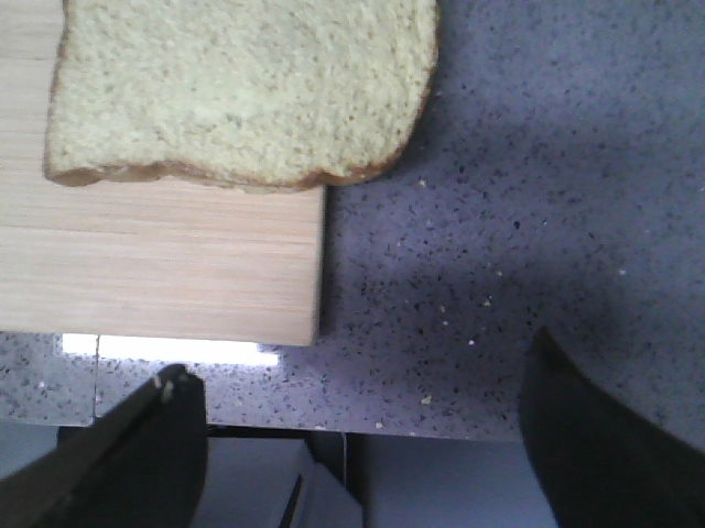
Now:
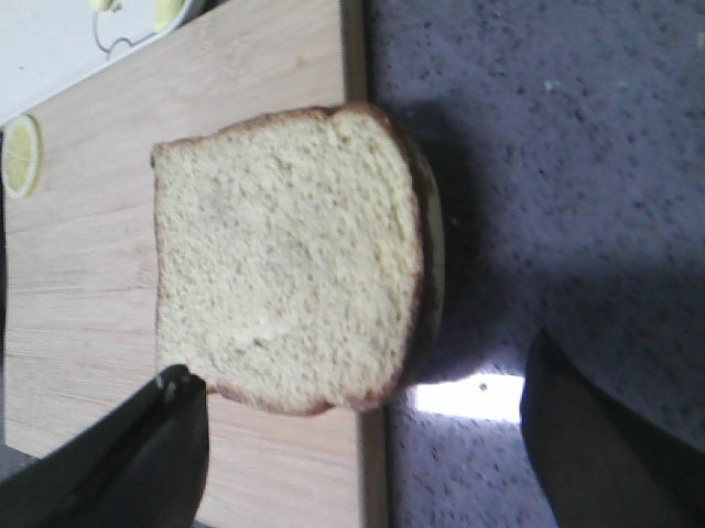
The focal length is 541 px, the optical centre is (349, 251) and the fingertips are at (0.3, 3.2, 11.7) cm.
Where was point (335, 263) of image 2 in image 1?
[348, 49]
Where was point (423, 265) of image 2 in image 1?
[436, 63]
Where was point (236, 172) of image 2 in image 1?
out of view
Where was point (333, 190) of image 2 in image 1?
out of view
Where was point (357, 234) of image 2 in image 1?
[375, 27]
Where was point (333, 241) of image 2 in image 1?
[348, 29]
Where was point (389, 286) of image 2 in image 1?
[402, 76]
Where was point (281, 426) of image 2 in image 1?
[219, 214]
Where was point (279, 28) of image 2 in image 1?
out of view
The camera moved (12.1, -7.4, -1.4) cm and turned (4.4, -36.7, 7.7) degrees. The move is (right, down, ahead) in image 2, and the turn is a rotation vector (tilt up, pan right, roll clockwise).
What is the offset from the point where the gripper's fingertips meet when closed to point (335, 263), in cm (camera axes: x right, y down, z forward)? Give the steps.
Match in image 1: (348, 49)
Lens distortion: small
Without the rotation = (348, 49) rotated by (-4.4, 36.7, -7.7) degrees = (709, 33)
Shift in x = 709 - 335 = 374 px
Pixels from centre = 709 - 349 = 360 px
Depth = (focal length × move right - pixels from centre × move ahead) / shift = (541 × 12.1 - 360 × (-1.4)) / 374 = (6546.1 - (-504)) / 374 = 7050.1 / 374 = 18.9 cm
Right of the camera = (x - centre x) × depth / focal length = (335 - 349) × 18.9 / 541 = -0.5 cm
Down from the camera = (y - centre y) × depth / focal length = (263 - 251) × 18.9 / 541 = 0.4 cm
Offset = (right, down, depth) - fingertips = (-0.5, 0.4, 18.9) - (0.3, 3.2, 11.7) = (-0.8, -2.8, 7.2) cm
Between the fingers? no
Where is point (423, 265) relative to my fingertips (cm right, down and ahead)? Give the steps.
Match in image 1: (436, 63)
Lens distortion: small
Without the rotation = (436, 63) rotated by (-4.4, 36.7, -7.7) degrees = (853, 5)
Shift in x = 853 - 423 = 430 px
Pixels from centre = 853 - 349 = 504 px
Depth = (focal length × move right - pixels from centre × move ahead) / shift = (541 × 12.1 - 504 × (-1.4)) / 430 = (6546.1 - (-705.6)) / 430 = 7251.7 / 430 = 16.9 cm
Right of the camera = (x - centre x) × depth / focal length = (423 - 349) × 16.9 / 541 = 2.3 cm
Down from the camera = (y - centre y) × depth / focal length = (265 - 251) × 16.9 / 541 = 0.4 cm
Offset = (right, down, depth) - fingertips = (2.3, 0.4, 16.9) - (0.3, 3.2, 11.7) = (2.0, -2.8, 5.2) cm
Between the fingers? no
